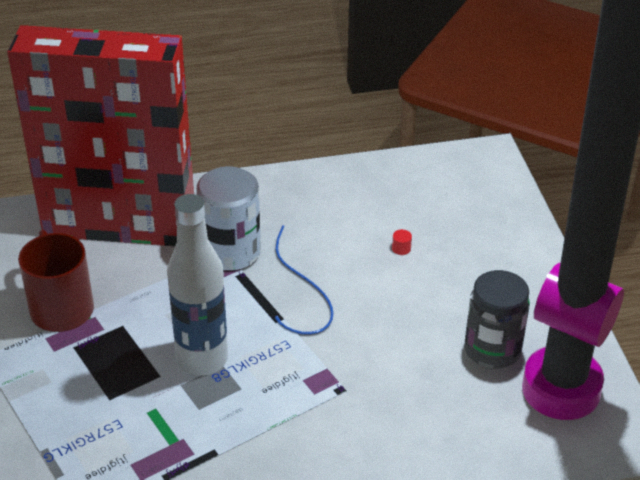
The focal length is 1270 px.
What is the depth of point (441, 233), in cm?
160.9
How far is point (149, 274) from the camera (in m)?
1.551
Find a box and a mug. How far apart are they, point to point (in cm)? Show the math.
Box: pixel (104, 131), depth ≈ 147.2 cm
Mug: pixel (59, 293), depth ≈ 143.6 cm
Offset in the image plane ≈ 19.2 cm
Depth offset = 147.2 - 143.6 = 3.6 cm
Straight-line distance = √(offset in the image plane² + depth offset²) = √(19.2² + 3.6²) = 19.5 cm
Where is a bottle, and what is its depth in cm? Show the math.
Location: (196, 293)
Edge pixels: (168, 287), (223, 282)
Size in pixels = √((223 - 168)² + (287 - 282)²) = 55 px
True size ≈ 5.8 cm
Depth = focal length × true size / size in pixels = 1270 × 5.8 / 55 = 133.9 cm
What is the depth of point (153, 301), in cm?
151.5
